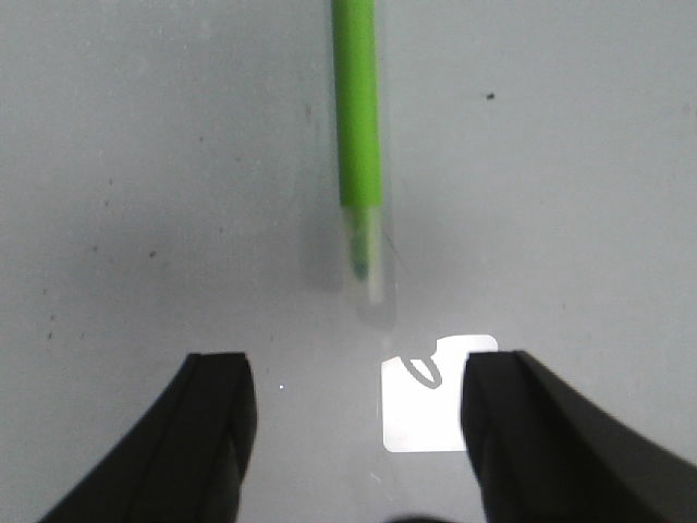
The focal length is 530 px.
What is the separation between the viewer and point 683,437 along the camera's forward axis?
222 millimetres

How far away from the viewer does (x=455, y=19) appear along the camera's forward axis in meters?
0.216

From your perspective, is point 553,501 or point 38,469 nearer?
point 553,501

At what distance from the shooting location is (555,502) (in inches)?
2.97

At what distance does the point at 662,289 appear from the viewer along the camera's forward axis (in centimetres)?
22.0

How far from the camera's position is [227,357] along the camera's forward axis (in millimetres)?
109

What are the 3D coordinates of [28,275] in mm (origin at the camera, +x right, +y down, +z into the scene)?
(-126, 10, 215)

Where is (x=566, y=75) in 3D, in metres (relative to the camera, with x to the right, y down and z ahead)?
(0.089, -0.070, 0.217)

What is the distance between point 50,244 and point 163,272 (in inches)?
1.80

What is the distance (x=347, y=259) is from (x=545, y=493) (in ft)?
0.480

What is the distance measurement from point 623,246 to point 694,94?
6.8 centimetres

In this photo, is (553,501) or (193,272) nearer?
(553,501)

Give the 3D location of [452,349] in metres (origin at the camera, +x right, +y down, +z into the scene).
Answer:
(0.044, 0.041, 0.219)

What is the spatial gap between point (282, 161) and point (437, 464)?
13.8 cm

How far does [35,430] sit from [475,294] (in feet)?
0.609

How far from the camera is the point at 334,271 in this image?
21.8cm

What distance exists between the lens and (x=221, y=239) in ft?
0.711

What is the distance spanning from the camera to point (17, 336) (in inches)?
8.50

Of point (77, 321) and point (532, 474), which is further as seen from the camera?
point (77, 321)

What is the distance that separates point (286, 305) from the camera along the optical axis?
0.715ft

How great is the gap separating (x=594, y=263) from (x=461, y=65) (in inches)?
3.79
